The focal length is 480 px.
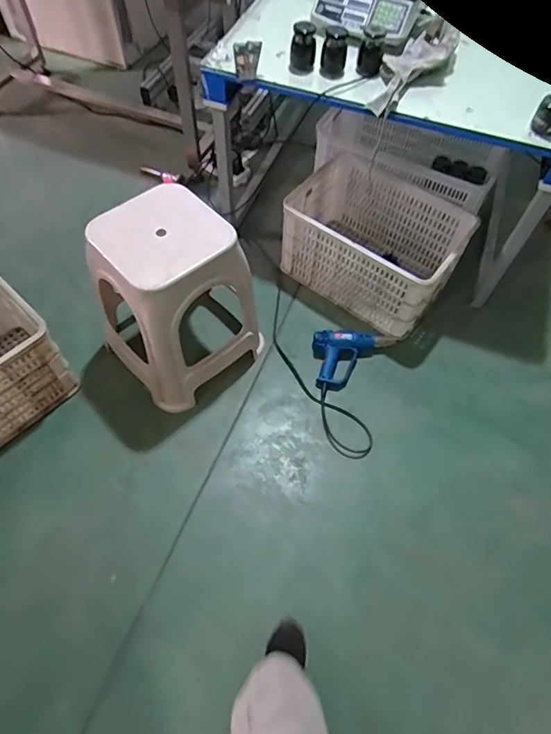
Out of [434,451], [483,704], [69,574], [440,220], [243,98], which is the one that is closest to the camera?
[483,704]

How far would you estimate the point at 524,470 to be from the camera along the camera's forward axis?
1292 mm

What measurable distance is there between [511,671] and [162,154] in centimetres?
204.2

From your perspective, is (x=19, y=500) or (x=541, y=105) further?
(x=19, y=500)

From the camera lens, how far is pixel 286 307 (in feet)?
5.357

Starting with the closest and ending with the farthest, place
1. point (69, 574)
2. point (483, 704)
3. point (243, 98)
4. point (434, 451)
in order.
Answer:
1. point (483, 704)
2. point (69, 574)
3. point (434, 451)
4. point (243, 98)

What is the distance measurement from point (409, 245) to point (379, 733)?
1424mm

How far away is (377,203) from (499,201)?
54.1 centimetres

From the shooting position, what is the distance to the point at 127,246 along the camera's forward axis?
3.710 ft

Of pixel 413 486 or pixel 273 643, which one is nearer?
pixel 273 643

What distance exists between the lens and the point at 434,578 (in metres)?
1.232

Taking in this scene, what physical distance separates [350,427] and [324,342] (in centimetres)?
28.4

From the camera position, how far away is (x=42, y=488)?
1302mm

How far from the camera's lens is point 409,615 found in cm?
119.6

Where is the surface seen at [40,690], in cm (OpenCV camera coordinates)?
(-53.6, 73.9, 110.0)

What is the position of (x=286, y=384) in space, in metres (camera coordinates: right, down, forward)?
(0.035, 0.054, 1.484)

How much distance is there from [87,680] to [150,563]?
273mm

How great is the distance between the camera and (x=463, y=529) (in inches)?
49.97

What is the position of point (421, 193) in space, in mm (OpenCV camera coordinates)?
(497, -589, 1638)

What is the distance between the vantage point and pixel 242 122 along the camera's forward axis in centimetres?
209.4

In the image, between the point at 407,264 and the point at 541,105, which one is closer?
the point at 541,105

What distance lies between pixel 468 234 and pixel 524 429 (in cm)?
61.7

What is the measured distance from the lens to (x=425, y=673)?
112.6 centimetres
